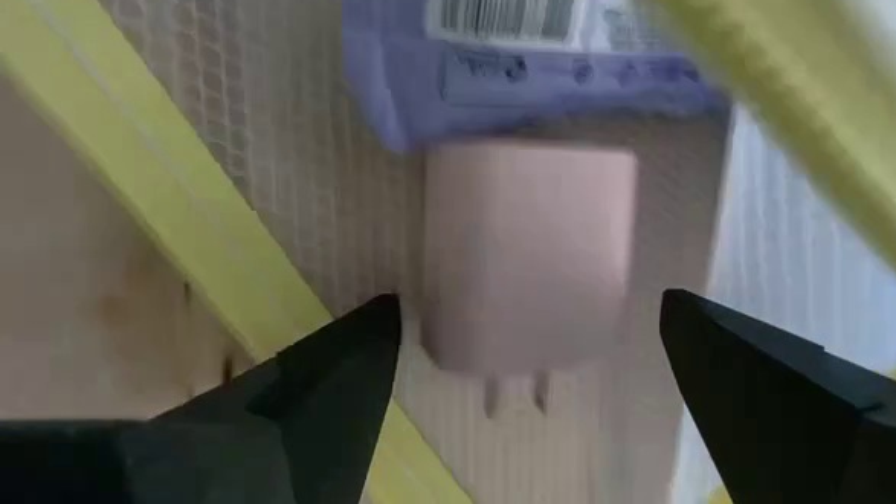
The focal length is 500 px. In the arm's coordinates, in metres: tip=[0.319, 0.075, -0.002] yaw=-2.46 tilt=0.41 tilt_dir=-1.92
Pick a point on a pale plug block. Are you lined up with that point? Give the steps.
Pale plug block: pixel (527, 252)
Spot straight below the gripper: (535, 313)
Gap right in the image ≈ -0.006 m
Gap up in the image ≈ 0.015 m
Image right, in the arm's axes = (cos(yaw), sin(yaw)) = (cos(-2.46), sin(-2.46)) = (-0.777, -0.630)
Image up, in the arm's axes = (-sin(yaw), cos(yaw)) = (0.630, -0.777)
Move = gap right × image right + gap up × image up = -0.006 × (-0.777, -0.630) + 0.015 × (0.630, -0.777) = (0.014, -0.008) m
New position = tip + move = (0.319, 0.075) + (0.014, -0.008) = (0.333, 0.067) m
Length of the move = √(0.014² + (-0.008)²) = 0.016 m
Lined up (within 0.02 m)? 0.016 < 0.02, so yes
